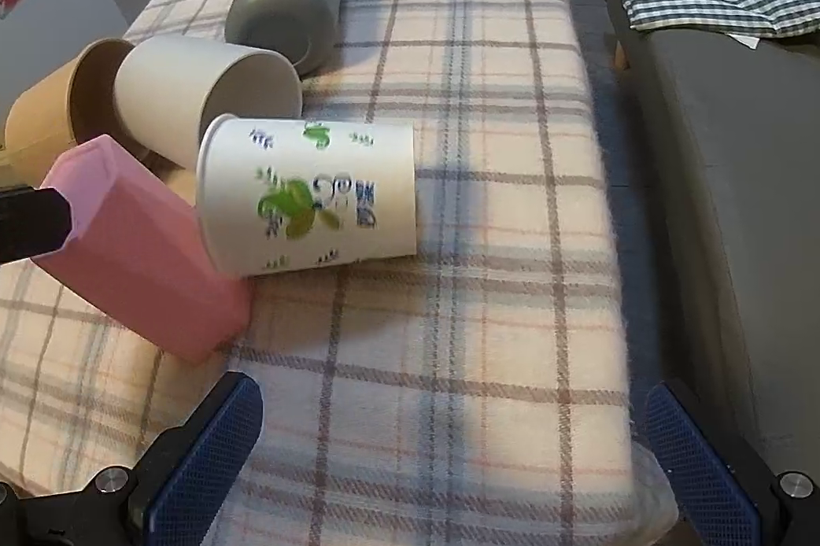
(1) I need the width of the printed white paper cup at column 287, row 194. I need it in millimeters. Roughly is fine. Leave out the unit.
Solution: 55
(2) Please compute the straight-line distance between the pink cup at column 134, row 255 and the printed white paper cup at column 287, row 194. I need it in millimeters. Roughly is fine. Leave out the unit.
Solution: 60
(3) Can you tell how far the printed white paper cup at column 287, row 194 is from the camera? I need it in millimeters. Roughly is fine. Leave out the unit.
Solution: 163
